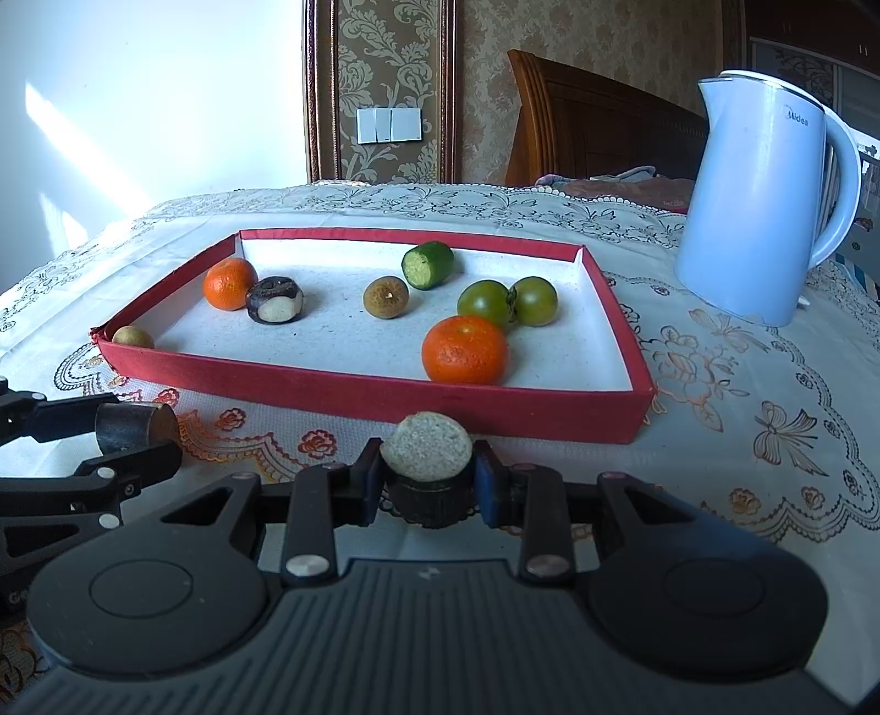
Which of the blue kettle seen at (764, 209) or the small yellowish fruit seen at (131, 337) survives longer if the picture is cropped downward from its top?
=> The small yellowish fruit
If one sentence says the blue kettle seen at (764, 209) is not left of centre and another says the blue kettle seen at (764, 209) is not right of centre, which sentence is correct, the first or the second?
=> The first
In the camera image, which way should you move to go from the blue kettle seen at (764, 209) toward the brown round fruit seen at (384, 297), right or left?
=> Left
